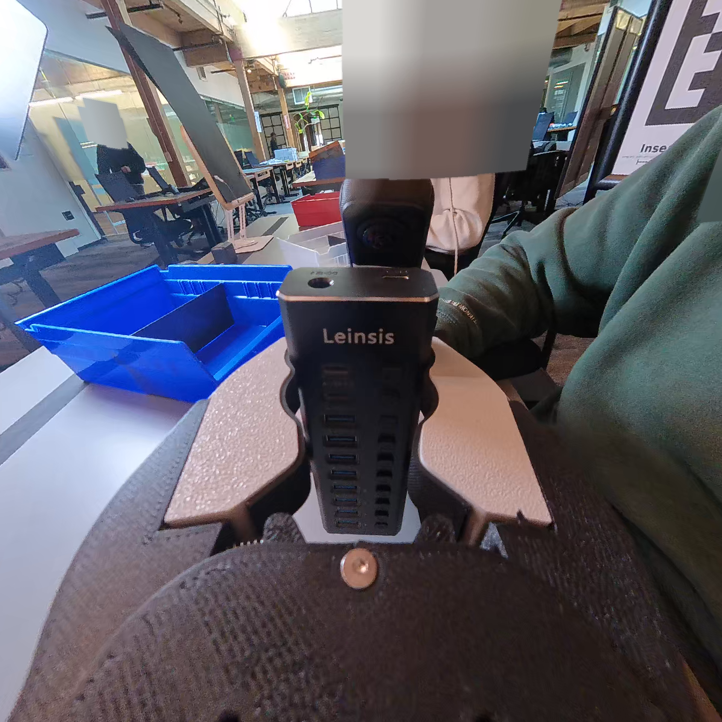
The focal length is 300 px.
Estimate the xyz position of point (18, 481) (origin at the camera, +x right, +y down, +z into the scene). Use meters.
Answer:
(-0.345, 0.121, 0.305)

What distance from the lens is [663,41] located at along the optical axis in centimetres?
43.3

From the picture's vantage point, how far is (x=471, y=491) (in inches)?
2.60

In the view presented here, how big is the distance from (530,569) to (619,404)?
9.44 inches

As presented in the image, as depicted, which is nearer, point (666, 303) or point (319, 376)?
point (319, 376)

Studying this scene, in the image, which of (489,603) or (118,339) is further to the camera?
(118,339)

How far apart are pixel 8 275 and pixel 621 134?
7.743ft

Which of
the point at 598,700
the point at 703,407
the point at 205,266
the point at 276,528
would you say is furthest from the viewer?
the point at 205,266

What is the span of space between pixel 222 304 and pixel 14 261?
188.0 cm

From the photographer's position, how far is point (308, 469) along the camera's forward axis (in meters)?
0.079

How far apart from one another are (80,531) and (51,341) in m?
0.258

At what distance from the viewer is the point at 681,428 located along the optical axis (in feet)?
0.620

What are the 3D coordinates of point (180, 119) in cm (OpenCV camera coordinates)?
(-51.3, -68.9, 86.2)

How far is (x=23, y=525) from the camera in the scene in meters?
0.265

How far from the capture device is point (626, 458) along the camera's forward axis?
21.4cm

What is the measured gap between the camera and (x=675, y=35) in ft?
1.385

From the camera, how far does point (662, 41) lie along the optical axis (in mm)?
433
